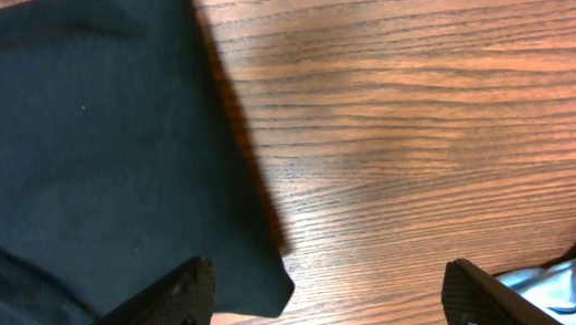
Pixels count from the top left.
Q1. To push the garment located at (x=116, y=190) off the nearer of the photo's left and right edges, which side of it do I poke, right or left?
A1. right

Q2. With the least rotation, the arm should get the garment located at (x=116, y=190) off the edge of the image. Should the camera yaw left or right?
A2. right

